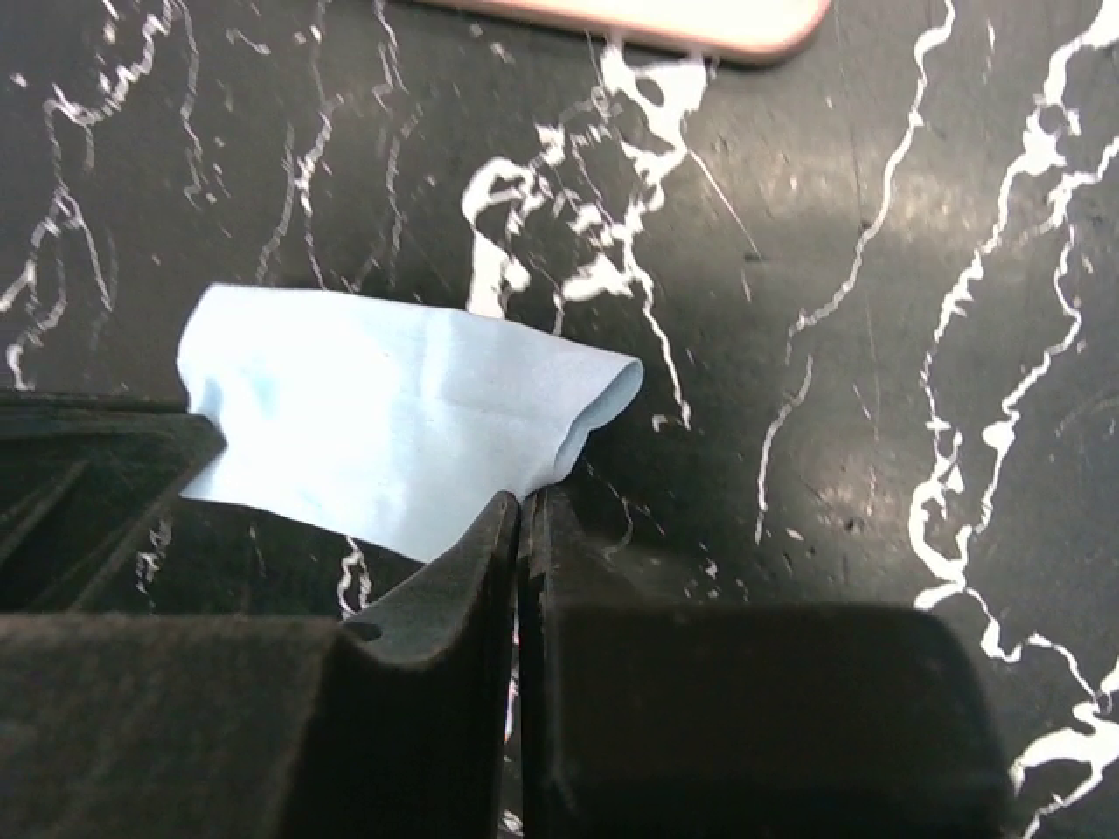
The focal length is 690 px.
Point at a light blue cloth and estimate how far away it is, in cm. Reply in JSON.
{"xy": [375, 420], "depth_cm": 16.2}
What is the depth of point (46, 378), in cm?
24.1
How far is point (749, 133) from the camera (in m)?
0.174
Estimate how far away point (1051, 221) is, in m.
0.163
